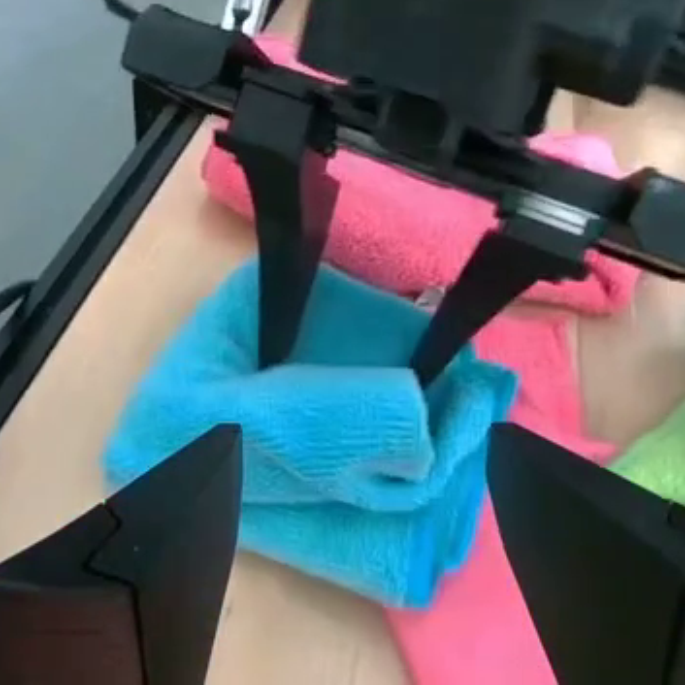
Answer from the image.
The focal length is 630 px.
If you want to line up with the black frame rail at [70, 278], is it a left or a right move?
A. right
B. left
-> B. left
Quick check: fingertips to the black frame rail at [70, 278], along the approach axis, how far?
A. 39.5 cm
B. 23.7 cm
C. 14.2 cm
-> C. 14.2 cm
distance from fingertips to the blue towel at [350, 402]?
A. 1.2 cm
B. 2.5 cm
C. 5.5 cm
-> C. 5.5 cm
